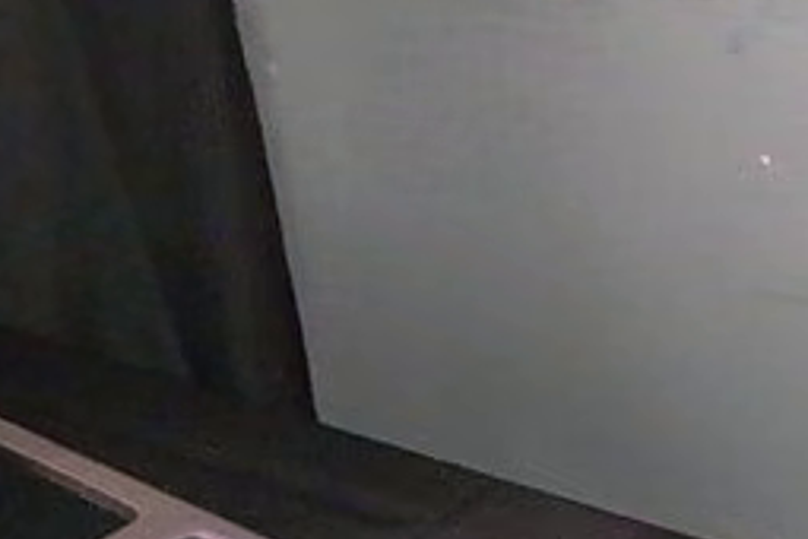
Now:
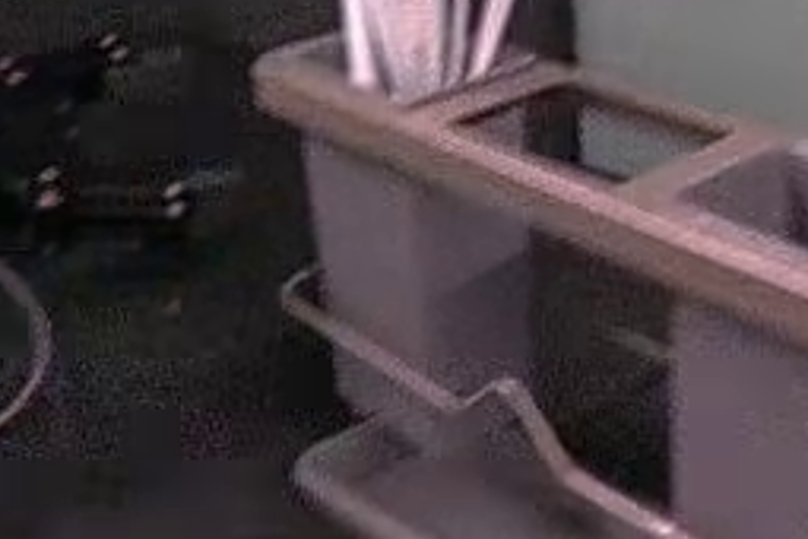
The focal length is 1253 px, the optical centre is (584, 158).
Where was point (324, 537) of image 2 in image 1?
out of view
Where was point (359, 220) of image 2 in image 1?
out of view
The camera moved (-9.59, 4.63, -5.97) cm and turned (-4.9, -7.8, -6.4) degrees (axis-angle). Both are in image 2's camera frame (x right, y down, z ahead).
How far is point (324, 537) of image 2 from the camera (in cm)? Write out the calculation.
Same point in image 1: out of view, so can't triangulate
Depth by eye ≈ 42.5 cm
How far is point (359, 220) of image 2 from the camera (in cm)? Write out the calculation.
Same point in image 1: out of view, so can't triangulate
Depth by eye ≈ 37.8 cm
